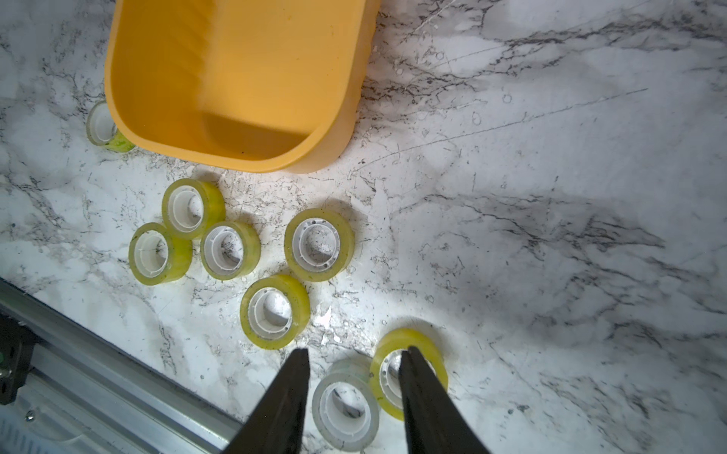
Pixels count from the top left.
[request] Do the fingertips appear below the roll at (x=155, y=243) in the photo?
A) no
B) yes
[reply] B
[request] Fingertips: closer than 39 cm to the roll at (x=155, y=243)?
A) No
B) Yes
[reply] B
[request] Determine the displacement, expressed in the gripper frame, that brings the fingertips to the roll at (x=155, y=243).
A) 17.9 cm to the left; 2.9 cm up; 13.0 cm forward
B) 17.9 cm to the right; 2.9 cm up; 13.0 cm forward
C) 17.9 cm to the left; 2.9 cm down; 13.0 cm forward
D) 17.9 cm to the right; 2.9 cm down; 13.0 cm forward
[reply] C
